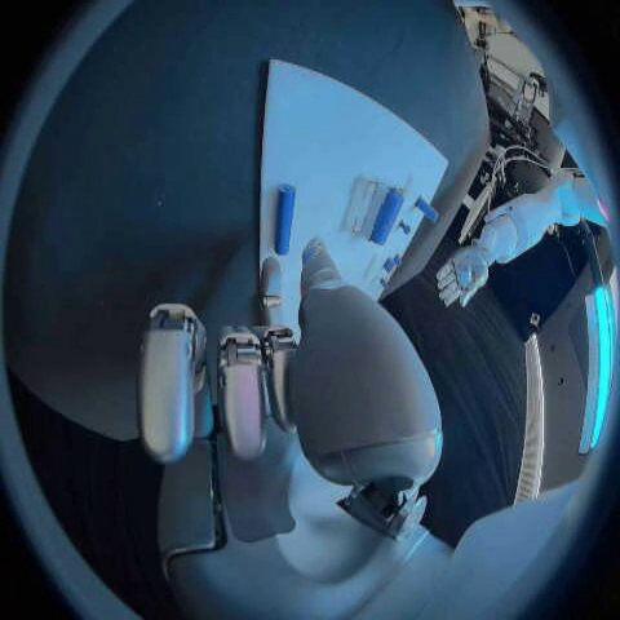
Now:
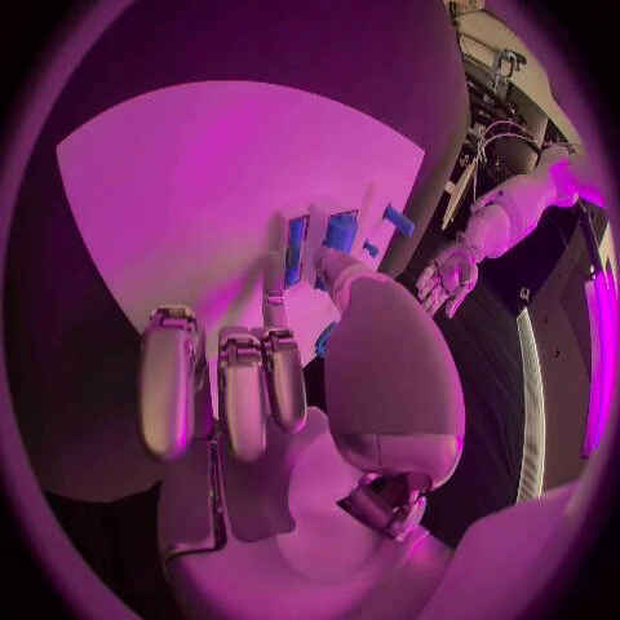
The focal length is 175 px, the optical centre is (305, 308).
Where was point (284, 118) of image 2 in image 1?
[372, 118]
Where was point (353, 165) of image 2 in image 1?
[400, 160]
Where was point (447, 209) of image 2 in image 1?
[465, 224]
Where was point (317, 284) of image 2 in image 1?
[369, 239]
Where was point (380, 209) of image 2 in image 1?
[412, 199]
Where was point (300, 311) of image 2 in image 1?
[347, 266]
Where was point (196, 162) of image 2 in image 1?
[328, 125]
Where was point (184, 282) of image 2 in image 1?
[295, 199]
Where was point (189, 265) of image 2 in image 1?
[302, 188]
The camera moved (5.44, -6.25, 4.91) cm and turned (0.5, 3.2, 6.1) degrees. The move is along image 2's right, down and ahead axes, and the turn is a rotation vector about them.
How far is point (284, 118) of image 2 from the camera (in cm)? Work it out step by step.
Same point in image 1: (372, 118)
Lens distortion: too large to triangulate
Depth by eye ≈ 8.1 cm
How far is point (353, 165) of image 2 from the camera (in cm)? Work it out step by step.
Same point in image 1: (400, 160)
Lens distortion: too large to triangulate
Depth by eye ≈ 14.1 cm
